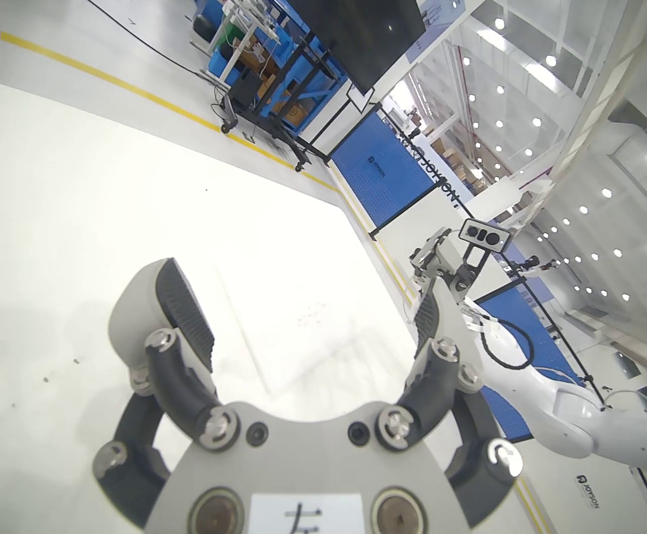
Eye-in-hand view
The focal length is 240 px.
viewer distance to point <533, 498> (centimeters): 240.3
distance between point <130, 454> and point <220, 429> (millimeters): 29
